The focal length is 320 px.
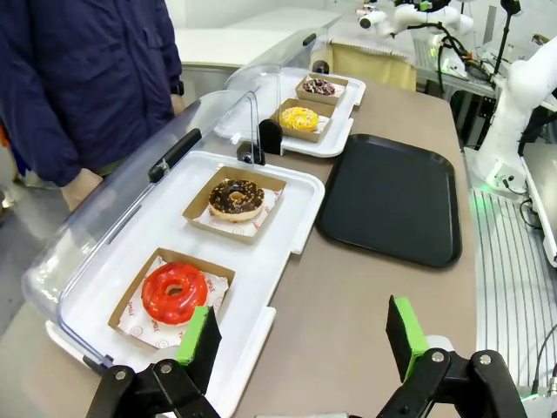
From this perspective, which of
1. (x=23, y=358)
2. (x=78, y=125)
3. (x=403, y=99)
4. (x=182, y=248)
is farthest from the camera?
(x=23, y=358)

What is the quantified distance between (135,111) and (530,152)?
119.3 centimetres

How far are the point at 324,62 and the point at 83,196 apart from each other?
2.623 ft

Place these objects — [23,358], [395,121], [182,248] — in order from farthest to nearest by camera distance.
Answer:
[23,358], [395,121], [182,248]

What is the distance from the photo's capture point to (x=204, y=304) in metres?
0.397

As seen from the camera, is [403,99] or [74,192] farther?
[403,99]

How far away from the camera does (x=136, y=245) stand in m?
0.488

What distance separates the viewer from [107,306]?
0.406 metres

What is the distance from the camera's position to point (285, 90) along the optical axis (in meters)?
0.900

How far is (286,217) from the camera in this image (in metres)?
0.536

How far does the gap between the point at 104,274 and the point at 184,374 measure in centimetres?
43.5

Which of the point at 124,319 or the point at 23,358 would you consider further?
the point at 23,358

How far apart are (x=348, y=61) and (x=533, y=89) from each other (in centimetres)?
118.0

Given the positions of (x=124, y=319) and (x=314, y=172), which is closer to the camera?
(x=124, y=319)

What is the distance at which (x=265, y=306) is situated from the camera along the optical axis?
0.396 metres

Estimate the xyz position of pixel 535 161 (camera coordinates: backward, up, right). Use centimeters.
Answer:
(-78.3, 17.2, 84.8)

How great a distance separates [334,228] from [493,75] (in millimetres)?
1818

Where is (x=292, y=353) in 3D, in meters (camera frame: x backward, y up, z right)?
(-0.376, -0.177, 0.019)

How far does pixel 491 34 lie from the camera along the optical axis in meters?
1.693

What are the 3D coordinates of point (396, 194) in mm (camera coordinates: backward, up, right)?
(-587, 37, 230)

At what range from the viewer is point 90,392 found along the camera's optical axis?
31.9 cm

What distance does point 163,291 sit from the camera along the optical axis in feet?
1.303

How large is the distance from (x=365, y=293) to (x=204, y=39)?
146.5 cm
